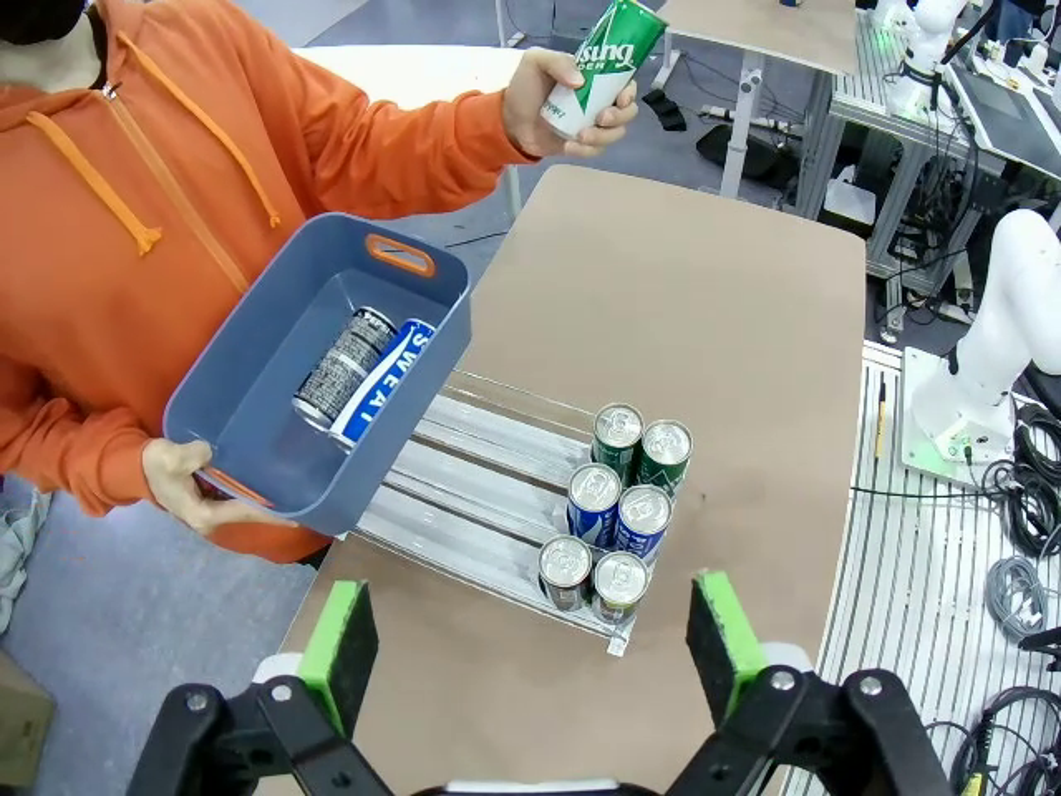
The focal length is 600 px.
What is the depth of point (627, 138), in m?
2.585
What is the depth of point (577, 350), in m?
0.834
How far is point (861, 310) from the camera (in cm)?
84.2
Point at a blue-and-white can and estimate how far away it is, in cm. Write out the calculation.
Pixel: (594, 488)
Edge pixels: (568, 501), (618, 508)
Size in the image = √((618 - 568)² + (508 - 501)²) = 50 px
True size ≈ 4.8 cm
Depth = focal length × true size / size in the image = 600 × 4.8 / 50 = 57.6 cm
